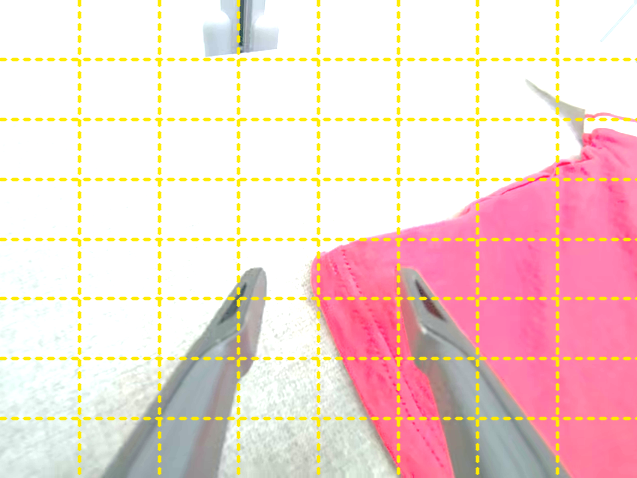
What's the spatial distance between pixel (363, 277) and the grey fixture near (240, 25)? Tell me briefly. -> It comes to 50.5cm.
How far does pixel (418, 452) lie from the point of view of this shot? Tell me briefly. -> Depth: 10.0cm.
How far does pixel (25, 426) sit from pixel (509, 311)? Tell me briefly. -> Approximately 17.2cm.
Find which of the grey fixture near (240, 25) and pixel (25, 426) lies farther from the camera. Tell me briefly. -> The grey fixture near (240, 25), it's more distant.
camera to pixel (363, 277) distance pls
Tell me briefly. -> About 12.1cm from the camera.
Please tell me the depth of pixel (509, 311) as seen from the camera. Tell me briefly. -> Somewhere near 13.3cm.
